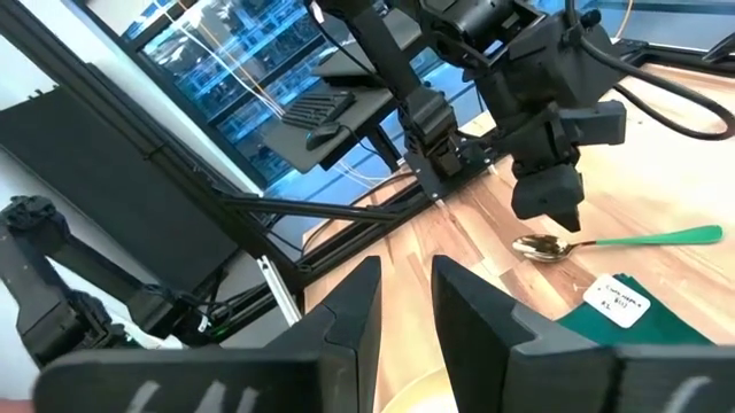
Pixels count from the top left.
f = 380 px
How far does the white tag seen at (613, 298) lie from the point of view of this shot, in mm? Answer in JSON. Answer: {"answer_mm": 375}
I need the distance from the fingertips to the green handle. I need it in mm. Answer in JSON. Answer: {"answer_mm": 429}
Say the move that gets the fingers lined up with the white tag seen at (613, 298). I need it in mm. Answer in JSON. Positive means right and up. Answer: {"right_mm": 230, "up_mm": -162}
